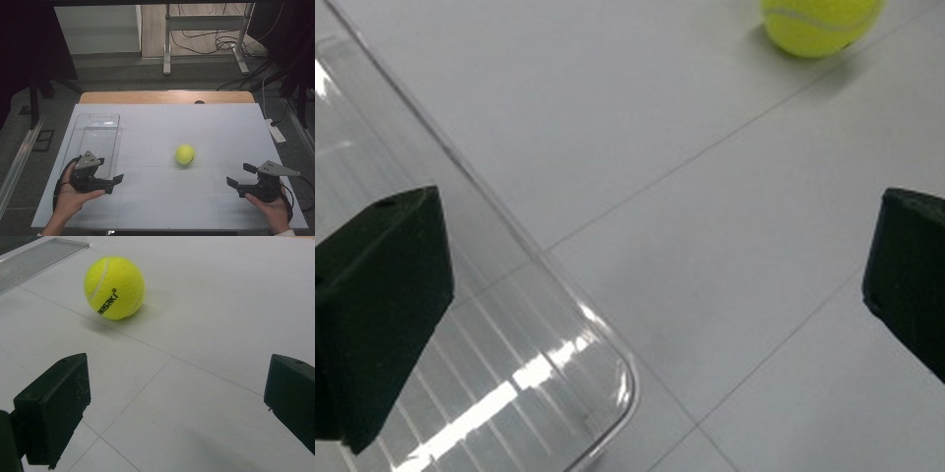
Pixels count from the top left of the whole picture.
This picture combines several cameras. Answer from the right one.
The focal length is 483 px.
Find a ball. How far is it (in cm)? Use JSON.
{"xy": [826, 16], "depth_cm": 24.9}
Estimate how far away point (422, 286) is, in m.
0.087
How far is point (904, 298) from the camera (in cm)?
8.5
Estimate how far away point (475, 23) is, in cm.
27.2
